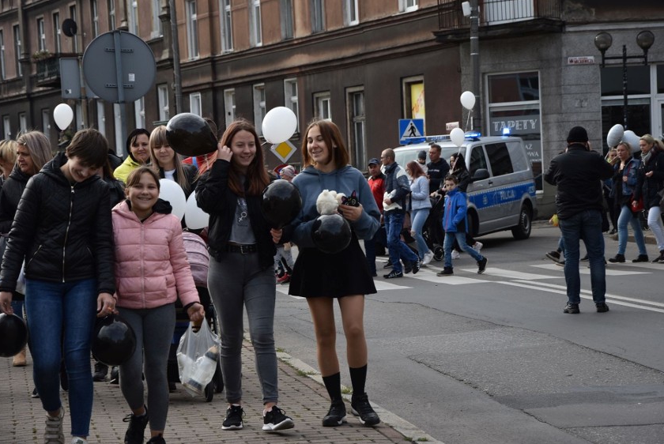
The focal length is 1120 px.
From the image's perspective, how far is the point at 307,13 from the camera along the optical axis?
113 ft

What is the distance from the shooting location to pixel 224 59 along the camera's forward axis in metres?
39.3

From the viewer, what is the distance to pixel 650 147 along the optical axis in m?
17.0

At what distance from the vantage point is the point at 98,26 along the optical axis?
48950 mm

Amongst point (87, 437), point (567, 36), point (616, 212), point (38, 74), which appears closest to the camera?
point (87, 437)

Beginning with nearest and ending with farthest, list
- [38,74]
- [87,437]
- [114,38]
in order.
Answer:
[87,437] < [114,38] < [38,74]

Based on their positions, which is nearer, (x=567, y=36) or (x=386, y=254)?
(x=386, y=254)

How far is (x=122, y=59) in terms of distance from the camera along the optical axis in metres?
10.4

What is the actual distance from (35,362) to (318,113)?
96.4ft

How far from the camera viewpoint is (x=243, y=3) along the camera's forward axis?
38104mm

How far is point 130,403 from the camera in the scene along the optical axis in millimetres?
6010

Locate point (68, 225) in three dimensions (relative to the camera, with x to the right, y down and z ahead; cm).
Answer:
(-137, 2, 579)

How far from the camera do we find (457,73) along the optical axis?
2851cm

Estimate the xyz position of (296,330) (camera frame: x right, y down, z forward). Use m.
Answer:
(-0.36, 1.11, 11.44)

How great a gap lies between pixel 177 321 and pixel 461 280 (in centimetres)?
833

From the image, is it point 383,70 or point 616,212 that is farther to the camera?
point 383,70

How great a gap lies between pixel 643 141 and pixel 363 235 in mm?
11350

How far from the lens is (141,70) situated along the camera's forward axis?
10.4 metres

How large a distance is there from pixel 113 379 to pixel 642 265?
9983 millimetres

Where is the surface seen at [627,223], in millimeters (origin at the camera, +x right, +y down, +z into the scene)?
(4498, 18, 17000)

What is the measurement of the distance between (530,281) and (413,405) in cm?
753

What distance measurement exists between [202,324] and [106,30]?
138 ft

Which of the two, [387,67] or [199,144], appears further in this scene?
[387,67]
